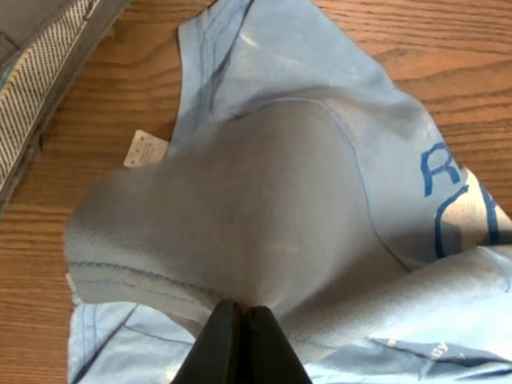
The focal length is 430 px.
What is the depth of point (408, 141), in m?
0.291
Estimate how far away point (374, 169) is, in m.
0.293
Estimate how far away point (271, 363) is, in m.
0.066
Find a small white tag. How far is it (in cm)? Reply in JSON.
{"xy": [148, 146], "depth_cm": 28.3}
